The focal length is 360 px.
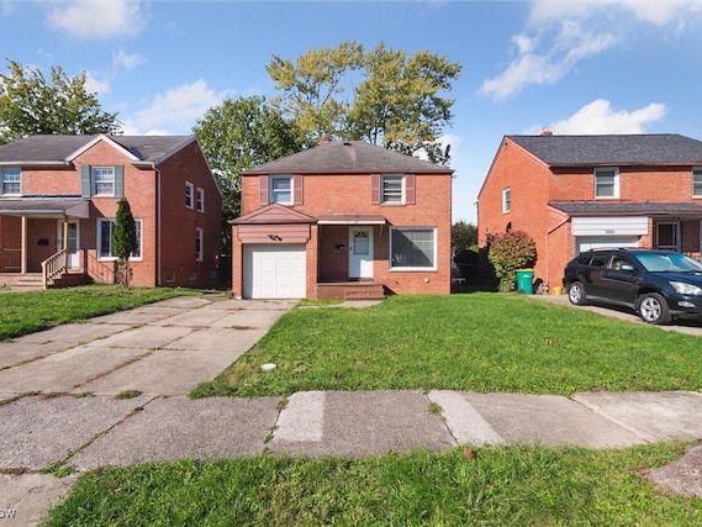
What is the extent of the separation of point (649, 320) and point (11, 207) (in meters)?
23.8

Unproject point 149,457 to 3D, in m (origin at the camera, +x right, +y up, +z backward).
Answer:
(-1.55, -1.49, -2.71)

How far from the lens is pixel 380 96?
2874 centimetres

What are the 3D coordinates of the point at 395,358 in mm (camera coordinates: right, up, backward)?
(659, -1420, -5372)

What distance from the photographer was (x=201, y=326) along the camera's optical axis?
8.34m

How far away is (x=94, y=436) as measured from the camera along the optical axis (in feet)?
10.0

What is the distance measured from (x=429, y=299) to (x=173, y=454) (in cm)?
1121

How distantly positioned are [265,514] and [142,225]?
17363mm

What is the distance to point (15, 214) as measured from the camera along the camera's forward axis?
1547 centimetres

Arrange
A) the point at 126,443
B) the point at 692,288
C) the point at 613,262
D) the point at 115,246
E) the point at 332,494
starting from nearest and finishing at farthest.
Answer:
the point at 332,494 < the point at 126,443 < the point at 692,288 < the point at 613,262 < the point at 115,246

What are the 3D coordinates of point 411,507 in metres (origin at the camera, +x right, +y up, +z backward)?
(0.36, -1.45, -2.14)

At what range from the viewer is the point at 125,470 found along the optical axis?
2498 millimetres

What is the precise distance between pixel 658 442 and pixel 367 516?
2.59m

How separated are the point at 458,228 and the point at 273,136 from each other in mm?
18367

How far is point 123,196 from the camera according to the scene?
1639 cm

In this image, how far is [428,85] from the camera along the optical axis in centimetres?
2883

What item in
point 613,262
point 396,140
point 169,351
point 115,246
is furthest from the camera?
point 396,140

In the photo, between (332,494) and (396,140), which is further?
(396,140)

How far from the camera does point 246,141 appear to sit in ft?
91.6

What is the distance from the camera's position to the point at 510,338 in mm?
6541

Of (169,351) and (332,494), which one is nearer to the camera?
(332,494)

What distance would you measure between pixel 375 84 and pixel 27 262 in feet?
82.9
